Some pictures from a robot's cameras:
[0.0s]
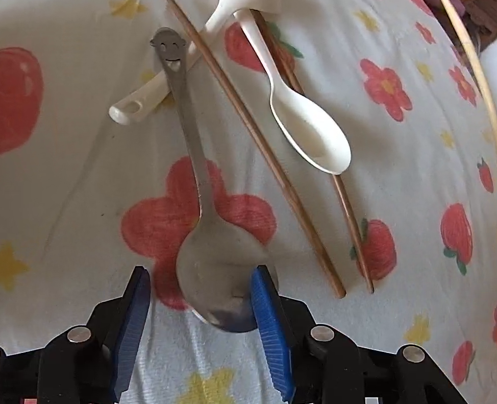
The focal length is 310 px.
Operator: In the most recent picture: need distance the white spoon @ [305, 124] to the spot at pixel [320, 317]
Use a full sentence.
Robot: Measured in 3D, the distance from the white spoon @ [305, 124] to the spot at pixel [320, 317] is 102 millimetres.
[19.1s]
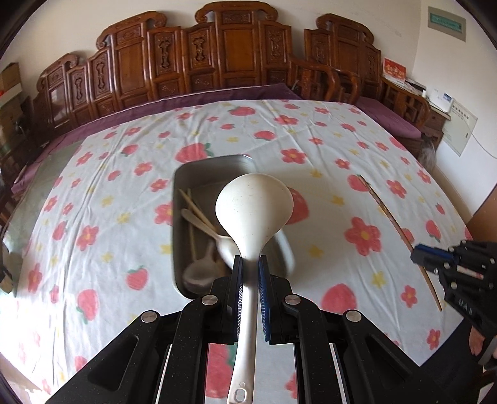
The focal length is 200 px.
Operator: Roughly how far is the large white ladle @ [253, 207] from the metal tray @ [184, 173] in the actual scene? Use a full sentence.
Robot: The real-world distance between the large white ladle @ [253, 207] and the metal tray @ [184, 173] is approximately 208 millimetres.
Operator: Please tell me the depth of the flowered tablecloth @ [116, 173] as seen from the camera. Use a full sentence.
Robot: From where the picture was taken, the flowered tablecloth @ [116, 173] is about 369 millimetres away.
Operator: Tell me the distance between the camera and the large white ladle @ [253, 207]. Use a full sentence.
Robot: The large white ladle @ [253, 207] is at a depth of 120 millimetres.
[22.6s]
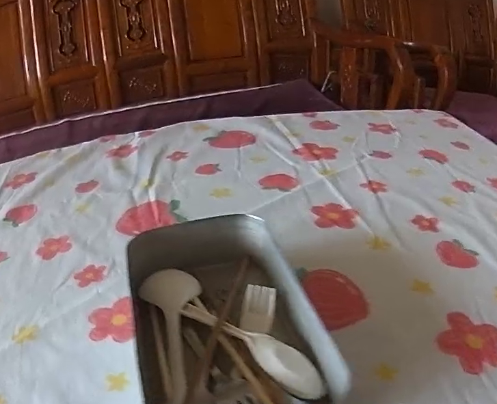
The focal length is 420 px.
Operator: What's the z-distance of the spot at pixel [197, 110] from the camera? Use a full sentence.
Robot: The photo places the spot at pixel [197, 110] at a depth of 1162 millimetres.
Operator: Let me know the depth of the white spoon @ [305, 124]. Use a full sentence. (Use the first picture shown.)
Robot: The white spoon @ [305, 124] sits 171 millimetres from the camera.
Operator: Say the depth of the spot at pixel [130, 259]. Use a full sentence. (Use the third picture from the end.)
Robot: The spot at pixel [130, 259] has a depth from the camera of 123 millimetres.
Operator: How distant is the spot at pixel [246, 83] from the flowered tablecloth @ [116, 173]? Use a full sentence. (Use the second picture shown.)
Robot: Measured point to point, the flowered tablecloth @ [116, 173] and the spot at pixel [246, 83] are 1047 millimetres apart.
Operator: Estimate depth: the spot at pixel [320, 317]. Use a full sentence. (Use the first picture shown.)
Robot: The range from the camera to the spot at pixel [320, 317] is 146 millimetres.
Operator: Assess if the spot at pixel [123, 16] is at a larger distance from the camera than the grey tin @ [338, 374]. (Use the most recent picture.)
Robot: Yes.
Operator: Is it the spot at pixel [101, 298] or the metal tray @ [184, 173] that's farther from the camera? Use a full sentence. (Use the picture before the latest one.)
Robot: Given the spot at pixel [101, 298] and the metal tray @ [184, 173], the farther one from the lens is the metal tray @ [184, 173].
